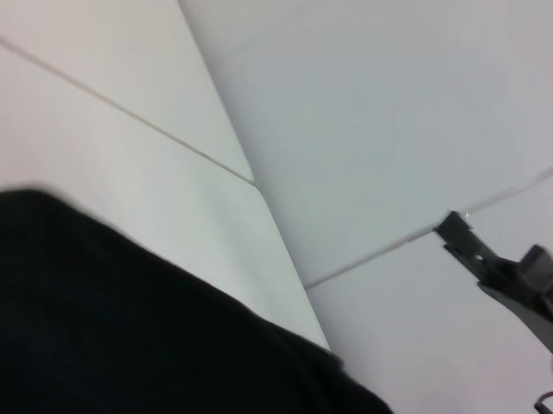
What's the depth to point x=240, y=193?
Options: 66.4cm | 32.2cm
66.4cm
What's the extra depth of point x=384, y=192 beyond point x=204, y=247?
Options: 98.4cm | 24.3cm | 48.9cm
24.3cm
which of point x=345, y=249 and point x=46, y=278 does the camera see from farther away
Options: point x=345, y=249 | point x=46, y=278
point x=345, y=249
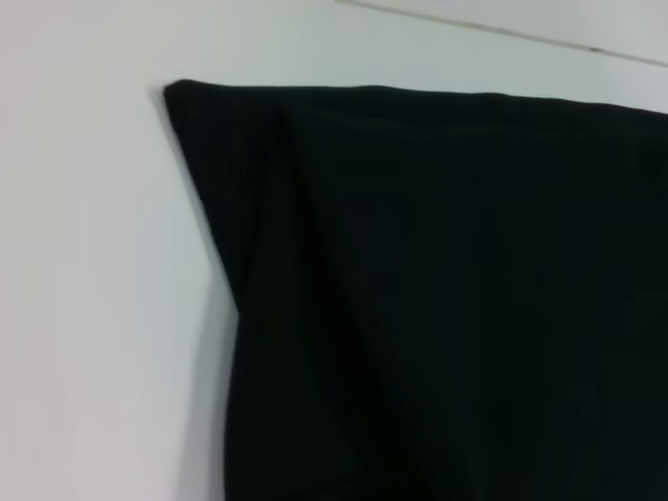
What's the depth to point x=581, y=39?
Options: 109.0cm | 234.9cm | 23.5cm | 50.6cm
50.6cm
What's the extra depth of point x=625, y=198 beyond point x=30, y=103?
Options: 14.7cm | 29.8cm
14.7cm
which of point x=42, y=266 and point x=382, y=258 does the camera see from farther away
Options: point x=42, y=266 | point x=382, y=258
point x=382, y=258
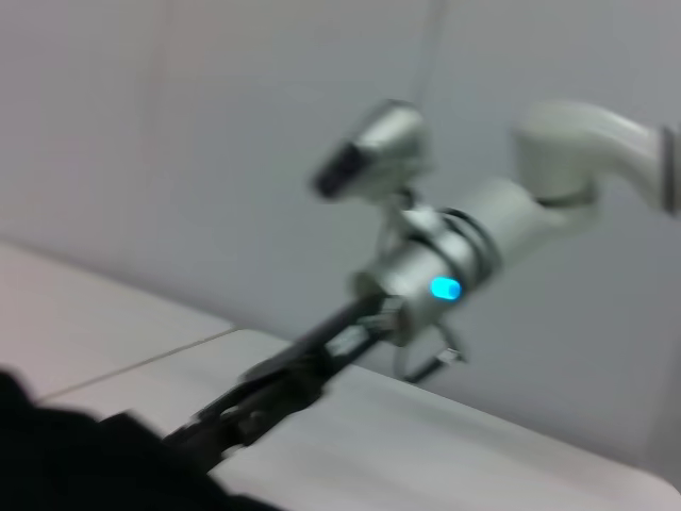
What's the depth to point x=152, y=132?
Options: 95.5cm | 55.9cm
95.5cm
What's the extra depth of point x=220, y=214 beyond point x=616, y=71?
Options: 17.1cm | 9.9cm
17.1cm
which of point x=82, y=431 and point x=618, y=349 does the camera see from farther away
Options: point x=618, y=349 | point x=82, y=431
point x=618, y=349
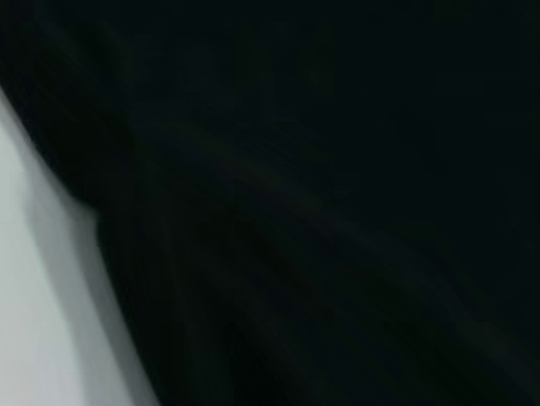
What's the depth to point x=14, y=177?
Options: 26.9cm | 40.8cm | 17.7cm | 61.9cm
26.9cm
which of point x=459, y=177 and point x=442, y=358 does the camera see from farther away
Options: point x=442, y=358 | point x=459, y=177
point x=459, y=177
